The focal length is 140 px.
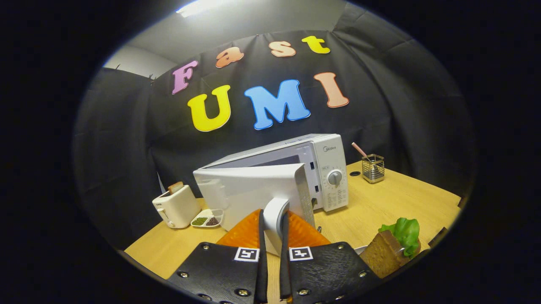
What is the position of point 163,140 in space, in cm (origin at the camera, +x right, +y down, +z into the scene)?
(-80.2, -14.2, 75.6)

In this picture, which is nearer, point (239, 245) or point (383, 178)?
point (239, 245)

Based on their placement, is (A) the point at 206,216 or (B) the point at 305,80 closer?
(A) the point at 206,216

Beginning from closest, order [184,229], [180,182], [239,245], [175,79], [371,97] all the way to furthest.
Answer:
[239,245]
[184,229]
[180,182]
[371,97]
[175,79]

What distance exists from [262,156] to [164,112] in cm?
95.5

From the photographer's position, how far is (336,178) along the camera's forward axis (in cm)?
31.7

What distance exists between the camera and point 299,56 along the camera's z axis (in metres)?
0.671

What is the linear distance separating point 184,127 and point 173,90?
386 millimetres

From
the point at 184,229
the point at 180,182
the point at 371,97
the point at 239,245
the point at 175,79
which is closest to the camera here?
the point at 239,245

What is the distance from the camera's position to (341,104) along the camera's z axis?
692 mm

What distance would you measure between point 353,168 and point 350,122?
305 mm

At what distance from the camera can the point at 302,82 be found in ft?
2.300

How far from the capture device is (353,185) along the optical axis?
0.476 meters

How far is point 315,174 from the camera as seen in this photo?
34.8 centimetres

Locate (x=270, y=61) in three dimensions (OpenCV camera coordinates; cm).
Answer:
(-2.5, -71.8, 68.7)

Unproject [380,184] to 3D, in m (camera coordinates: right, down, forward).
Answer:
(0.399, 0.118, 0.402)

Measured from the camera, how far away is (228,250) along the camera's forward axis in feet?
0.208

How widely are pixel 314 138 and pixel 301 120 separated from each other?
0.457 meters

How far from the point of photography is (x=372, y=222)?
23.8 centimetres

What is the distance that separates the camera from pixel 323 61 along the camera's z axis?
0.656m

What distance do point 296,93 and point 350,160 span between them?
54.9 cm

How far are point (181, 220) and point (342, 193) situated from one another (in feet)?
1.885

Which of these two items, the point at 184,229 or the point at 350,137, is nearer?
the point at 184,229
